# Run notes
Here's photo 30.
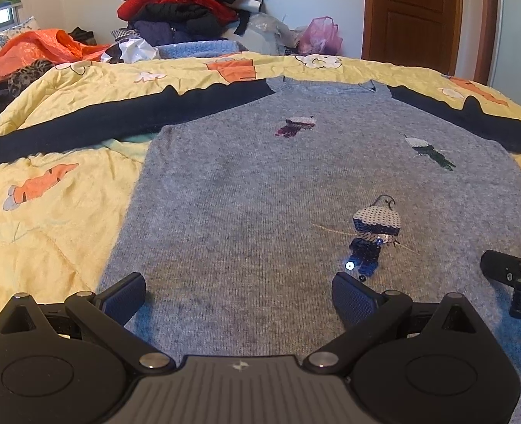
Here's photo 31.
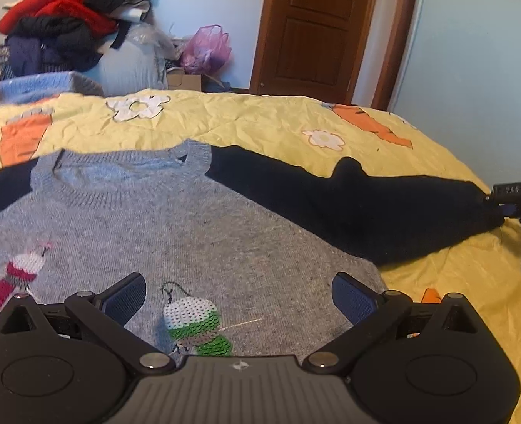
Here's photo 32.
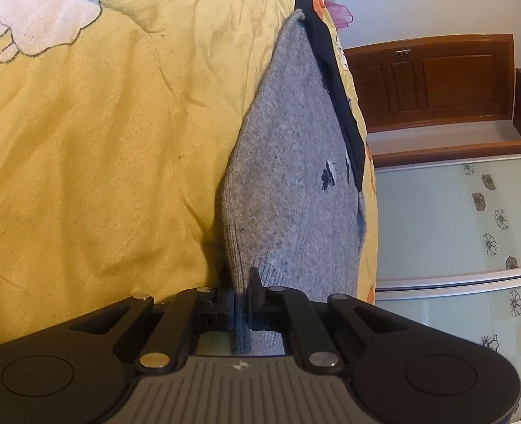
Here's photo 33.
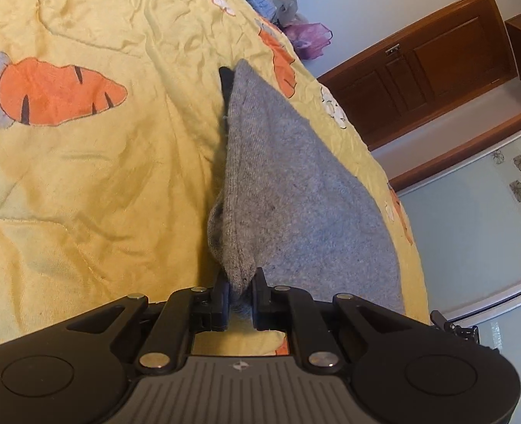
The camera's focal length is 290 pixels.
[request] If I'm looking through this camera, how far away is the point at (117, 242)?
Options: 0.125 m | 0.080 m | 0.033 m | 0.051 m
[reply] 0.125 m
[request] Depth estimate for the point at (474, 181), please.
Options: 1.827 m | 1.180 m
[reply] 1.180 m
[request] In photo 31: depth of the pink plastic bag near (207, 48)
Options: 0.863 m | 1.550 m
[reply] 1.550 m
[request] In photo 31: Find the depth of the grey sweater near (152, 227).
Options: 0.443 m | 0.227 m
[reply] 0.227 m
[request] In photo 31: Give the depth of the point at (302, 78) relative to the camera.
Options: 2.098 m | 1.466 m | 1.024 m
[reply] 2.098 m
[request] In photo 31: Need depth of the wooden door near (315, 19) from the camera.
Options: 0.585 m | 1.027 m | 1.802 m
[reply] 1.802 m
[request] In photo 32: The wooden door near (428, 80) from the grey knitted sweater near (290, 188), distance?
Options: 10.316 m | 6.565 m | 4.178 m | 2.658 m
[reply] 2.658 m
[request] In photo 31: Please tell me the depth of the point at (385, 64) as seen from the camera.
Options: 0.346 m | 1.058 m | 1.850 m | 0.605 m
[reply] 1.058 m
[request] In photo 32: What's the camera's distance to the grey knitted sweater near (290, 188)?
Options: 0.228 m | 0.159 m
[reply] 0.228 m
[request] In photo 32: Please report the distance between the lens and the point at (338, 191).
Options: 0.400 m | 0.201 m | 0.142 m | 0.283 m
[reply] 0.400 m
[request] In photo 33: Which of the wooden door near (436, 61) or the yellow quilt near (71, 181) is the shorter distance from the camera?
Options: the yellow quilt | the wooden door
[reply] the yellow quilt
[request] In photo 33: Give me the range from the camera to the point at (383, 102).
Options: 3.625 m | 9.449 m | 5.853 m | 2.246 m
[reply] 2.246 m
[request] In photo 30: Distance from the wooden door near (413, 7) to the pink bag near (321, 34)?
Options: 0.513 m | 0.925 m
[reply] 0.925 m
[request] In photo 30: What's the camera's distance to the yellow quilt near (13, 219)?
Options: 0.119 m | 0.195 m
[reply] 0.195 m
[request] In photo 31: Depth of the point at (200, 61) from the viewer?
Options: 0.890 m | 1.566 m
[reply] 1.566 m
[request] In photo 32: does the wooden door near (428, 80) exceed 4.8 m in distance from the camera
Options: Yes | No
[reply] No
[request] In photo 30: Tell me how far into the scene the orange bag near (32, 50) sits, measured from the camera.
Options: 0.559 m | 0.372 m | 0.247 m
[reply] 0.559 m
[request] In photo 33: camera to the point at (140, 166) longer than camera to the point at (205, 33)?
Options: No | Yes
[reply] No
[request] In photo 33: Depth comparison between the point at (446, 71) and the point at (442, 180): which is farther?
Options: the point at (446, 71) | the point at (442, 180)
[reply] the point at (446, 71)
